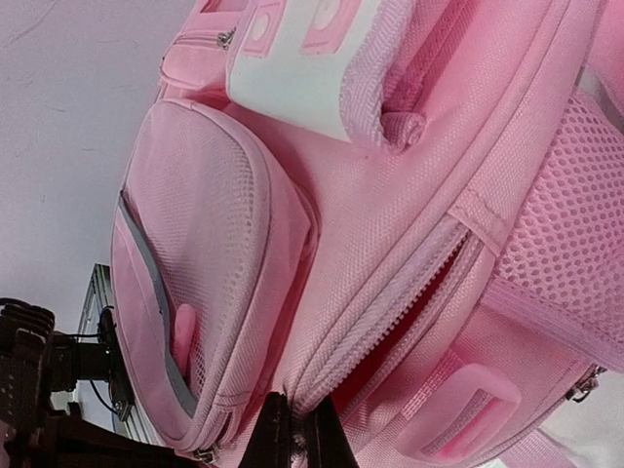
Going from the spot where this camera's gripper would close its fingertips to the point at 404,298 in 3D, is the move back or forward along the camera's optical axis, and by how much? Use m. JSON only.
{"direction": "back", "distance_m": 0.022}

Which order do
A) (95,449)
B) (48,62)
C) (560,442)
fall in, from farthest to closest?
(48,62)
(95,449)
(560,442)

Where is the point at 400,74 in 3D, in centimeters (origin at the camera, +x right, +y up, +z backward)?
(2.8, 4.8, -8.9)

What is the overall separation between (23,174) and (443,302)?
1.923 ft

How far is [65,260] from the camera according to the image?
0.531 metres

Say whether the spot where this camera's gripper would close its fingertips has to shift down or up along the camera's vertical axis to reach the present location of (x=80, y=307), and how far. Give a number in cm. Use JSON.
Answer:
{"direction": "down", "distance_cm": 10.7}

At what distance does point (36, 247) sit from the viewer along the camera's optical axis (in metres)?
0.476

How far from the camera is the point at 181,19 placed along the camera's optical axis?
0.417 m

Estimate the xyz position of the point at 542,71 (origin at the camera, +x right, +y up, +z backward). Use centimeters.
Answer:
(6.3, 4.3, -6.6)

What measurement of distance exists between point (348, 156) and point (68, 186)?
538mm

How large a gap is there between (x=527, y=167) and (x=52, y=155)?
0.576 metres

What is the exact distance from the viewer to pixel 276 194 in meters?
0.107

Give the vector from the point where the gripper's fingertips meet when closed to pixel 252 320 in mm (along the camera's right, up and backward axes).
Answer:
(-18, 26, -1)

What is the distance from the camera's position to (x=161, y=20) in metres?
0.400

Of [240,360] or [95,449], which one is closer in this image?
[240,360]

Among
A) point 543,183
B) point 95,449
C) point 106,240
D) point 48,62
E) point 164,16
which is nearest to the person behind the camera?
point 543,183

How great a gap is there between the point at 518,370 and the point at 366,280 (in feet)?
0.187

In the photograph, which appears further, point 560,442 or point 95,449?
point 95,449

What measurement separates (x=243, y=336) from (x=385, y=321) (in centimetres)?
4.4

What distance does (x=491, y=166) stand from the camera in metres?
0.071

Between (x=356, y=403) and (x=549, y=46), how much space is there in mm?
112

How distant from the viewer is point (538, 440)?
100 mm

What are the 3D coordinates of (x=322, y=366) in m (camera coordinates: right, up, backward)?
(0.004, -0.031, -0.076)

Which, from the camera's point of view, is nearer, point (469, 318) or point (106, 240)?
point (469, 318)

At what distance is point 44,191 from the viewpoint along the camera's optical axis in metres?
0.435

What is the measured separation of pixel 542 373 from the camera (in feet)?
0.252

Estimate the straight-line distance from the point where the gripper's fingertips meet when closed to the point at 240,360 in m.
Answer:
0.026
